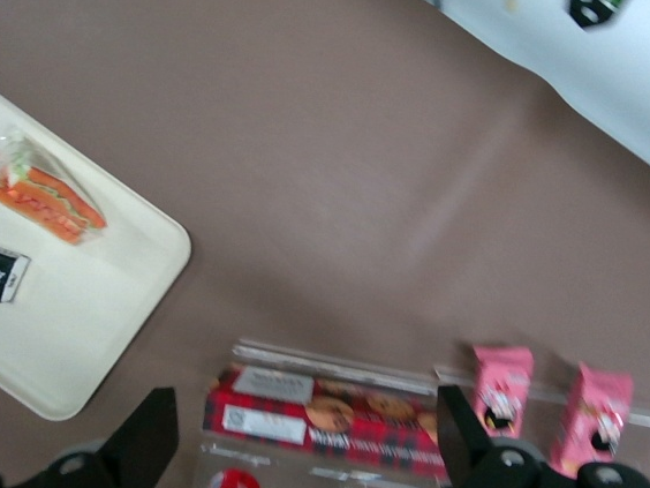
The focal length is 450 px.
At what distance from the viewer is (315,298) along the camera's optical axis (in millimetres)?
514

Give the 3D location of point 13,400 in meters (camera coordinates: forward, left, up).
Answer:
(0.520, 0.358, -0.180)

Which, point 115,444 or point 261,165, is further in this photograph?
point 261,165

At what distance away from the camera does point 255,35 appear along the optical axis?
1.708 feet

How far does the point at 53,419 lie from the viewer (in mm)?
512

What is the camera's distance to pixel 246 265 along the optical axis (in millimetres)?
517

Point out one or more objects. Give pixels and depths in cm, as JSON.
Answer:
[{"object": "red cookie box", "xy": [335, 410], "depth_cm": 41.1}, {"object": "tray", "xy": [104, 307], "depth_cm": 51.6}]

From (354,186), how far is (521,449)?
432 millimetres

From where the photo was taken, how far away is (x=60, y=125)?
52.4cm

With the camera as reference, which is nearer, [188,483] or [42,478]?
[42,478]

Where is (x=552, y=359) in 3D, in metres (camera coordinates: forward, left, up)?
(0.507, -0.265, -0.134)

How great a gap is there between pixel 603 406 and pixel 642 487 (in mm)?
434

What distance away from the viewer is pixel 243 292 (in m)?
0.516

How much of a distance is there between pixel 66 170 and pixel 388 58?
0.398 m

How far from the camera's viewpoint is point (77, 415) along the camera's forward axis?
1.701 ft

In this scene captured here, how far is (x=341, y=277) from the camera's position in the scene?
1.686 ft

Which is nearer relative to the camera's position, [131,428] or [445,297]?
[131,428]

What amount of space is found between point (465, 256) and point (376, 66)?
0.807ft
